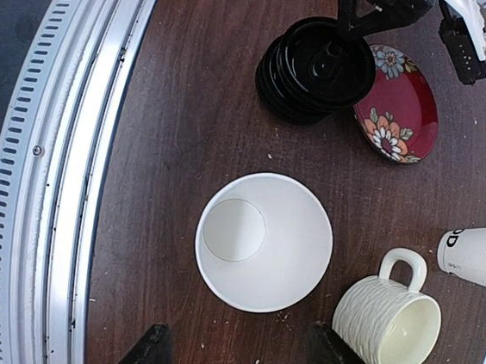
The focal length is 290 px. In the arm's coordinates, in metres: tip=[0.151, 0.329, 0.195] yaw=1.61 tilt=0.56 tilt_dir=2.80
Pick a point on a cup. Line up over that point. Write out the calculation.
Cup: pixel (388, 322)
Going straight down, the gripper lands at: (210, 289)
Error right in the image: about 0.164 m
Error up in the image: about -0.060 m
Image right, in the arm's axes = (cos(yaw), sin(yaw)) = (cos(1.61), sin(1.61)) = (-0.039, 0.999)
Image up, in the arm's axes = (-sin(yaw), cos(yaw)) = (-0.999, -0.039)
Move = error right * image right + error up * image up = 0.164 * (-0.039, 0.999) + (-0.060) * (-0.999, -0.039) = (0.054, 0.166) m
Goal = tip + move = (0.151, 0.329) + (0.054, 0.166) = (0.205, 0.495) m
Length of the move = sqrt(0.054^2 + 0.166^2) = 0.175 m
Already lined up (within 0.02 m)? 0.175 >= 0.02, so no
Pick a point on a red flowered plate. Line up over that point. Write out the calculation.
Red flowered plate: pixel (395, 115)
Going straight down, the gripper lands at: (210, 289)
Error right in the image: about 0.247 m
Error up in the image: about 0.160 m
Image right, in the arm's axes = (cos(yaw), sin(yaw)) = (cos(1.61), sin(1.61)) = (-0.039, 0.999)
Image up, in the arm's axes = (-sin(yaw), cos(yaw)) = (-0.999, -0.039)
Move = error right * image right + error up * image up = 0.247 * (-0.039, 0.999) + 0.160 * (-0.999, -0.039) = (-0.169, 0.241) m
Goal = tip + move = (0.151, 0.329) + (-0.169, 0.241) = (-0.018, 0.570) m
Length of the move = sqrt((-0.169)^2 + 0.241^2) = 0.294 m
Already lined up (within 0.02 m)? 0.294 >= 0.02, so no
